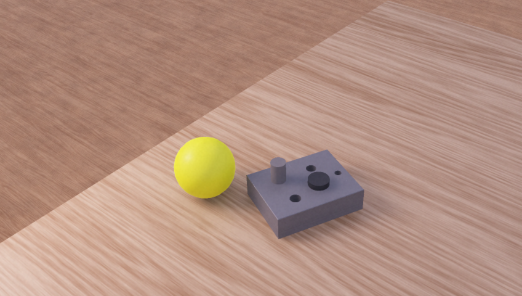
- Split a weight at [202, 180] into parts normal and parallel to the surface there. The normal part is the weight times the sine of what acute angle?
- ~13°
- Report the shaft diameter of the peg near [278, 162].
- ~1.6 centimetres
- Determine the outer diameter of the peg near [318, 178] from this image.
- ~2.3 centimetres
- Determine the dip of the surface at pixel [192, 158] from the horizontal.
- ~36°
